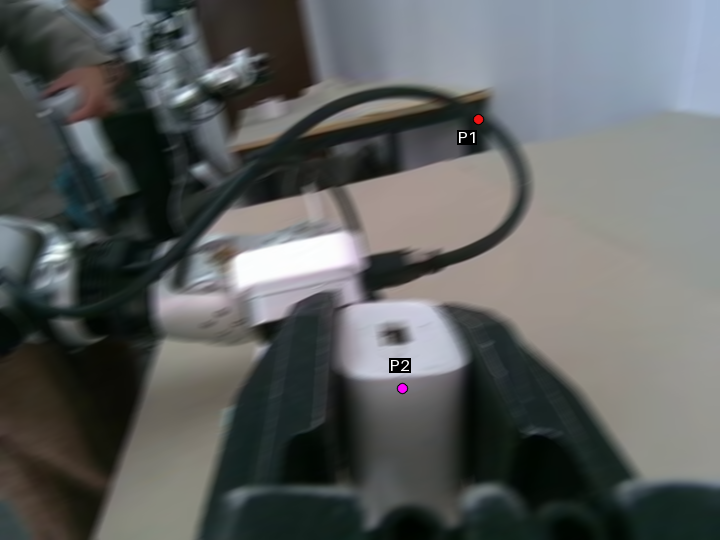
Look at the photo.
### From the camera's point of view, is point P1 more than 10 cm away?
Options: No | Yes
Yes

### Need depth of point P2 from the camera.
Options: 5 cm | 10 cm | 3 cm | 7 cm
7 cm

